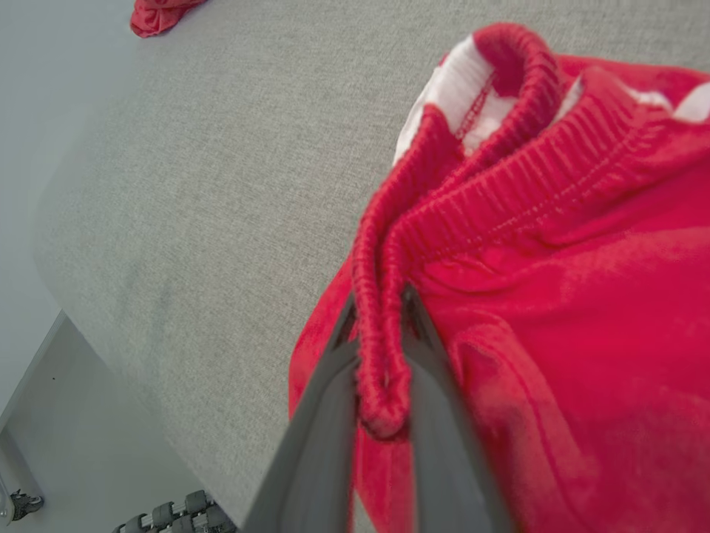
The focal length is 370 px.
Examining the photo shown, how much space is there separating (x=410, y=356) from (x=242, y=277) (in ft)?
0.45

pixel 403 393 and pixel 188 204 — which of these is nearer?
pixel 403 393

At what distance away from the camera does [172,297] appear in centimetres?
22.1

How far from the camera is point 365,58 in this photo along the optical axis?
20.5cm

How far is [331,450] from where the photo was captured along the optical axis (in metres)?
0.06

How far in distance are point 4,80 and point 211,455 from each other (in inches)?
33.77

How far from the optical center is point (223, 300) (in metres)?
0.20

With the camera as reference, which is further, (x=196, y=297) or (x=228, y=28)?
(x=228, y=28)

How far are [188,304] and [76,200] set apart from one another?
208 millimetres

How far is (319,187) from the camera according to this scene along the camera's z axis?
186mm

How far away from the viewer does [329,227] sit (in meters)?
0.17

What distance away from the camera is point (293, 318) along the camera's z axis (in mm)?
170

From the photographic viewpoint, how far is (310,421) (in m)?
0.07

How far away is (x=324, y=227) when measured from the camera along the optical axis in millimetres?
176

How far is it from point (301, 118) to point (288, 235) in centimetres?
7.4

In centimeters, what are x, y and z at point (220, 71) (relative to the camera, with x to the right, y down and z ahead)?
(-10.2, -14.8, 27.6)

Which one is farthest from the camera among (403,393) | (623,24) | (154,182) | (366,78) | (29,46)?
(29,46)

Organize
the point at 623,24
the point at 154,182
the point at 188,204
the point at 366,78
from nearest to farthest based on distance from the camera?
the point at 623,24 → the point at 366,78 → the point at 188,204 → the point at 154,182

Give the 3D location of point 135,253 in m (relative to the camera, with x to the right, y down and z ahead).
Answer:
(-0.151, -0.009, 0.254)

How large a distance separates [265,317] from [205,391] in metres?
0.05

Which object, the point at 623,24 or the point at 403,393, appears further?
the point at 623,24

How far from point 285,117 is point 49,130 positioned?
0.82 m

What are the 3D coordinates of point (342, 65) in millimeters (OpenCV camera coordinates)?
(-7, -118, 213)
